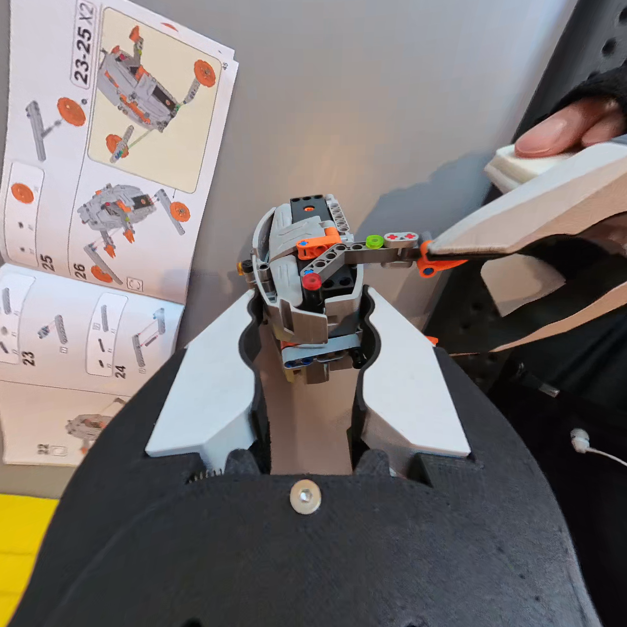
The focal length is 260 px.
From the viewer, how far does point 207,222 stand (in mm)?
209

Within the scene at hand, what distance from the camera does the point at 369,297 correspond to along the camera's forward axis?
121mm

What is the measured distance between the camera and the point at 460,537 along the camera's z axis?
4.5 cm

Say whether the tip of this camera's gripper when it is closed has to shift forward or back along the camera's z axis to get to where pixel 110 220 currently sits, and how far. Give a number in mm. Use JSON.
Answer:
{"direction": "forward", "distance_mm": 38}

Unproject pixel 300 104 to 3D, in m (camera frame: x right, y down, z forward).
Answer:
(-0.010, -0.156, 0.197)

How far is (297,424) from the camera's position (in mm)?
281

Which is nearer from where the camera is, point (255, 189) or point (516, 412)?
point (255, 189)

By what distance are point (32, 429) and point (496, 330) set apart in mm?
370

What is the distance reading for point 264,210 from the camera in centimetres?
21.4

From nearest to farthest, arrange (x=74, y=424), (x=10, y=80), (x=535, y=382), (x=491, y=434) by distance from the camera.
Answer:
(x=491, y=434) < (x=10, y=80) < (x=74, y=424) < (x=535, y=382)

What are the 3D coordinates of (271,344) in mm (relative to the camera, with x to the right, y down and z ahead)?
(-40, 29, 249)

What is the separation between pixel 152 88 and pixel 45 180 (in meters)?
0.096

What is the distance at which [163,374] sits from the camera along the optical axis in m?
0.082

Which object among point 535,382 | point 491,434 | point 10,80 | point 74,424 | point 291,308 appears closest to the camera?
point 491,434

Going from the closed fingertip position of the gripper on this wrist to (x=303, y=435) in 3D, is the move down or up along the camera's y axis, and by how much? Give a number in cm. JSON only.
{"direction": "down", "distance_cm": 14.7}

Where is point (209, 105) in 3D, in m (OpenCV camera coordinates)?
(-0.073, -0.147, 0.186)

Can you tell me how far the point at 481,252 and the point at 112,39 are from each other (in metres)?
0.254

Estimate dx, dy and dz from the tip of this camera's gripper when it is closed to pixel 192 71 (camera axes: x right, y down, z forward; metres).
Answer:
(-0.082, -0.150, 0.026)

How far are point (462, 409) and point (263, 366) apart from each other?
0.676 ft

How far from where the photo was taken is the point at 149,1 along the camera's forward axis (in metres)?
0.167

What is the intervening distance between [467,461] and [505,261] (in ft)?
0.519

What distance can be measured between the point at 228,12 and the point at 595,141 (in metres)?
0.226

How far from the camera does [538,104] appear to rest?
0.712 feet

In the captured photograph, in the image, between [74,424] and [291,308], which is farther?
[74,424]

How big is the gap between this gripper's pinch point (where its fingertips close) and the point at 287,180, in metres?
0.110

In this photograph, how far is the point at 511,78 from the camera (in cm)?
21.5

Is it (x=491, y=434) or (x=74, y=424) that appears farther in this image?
(x=74, y=424)
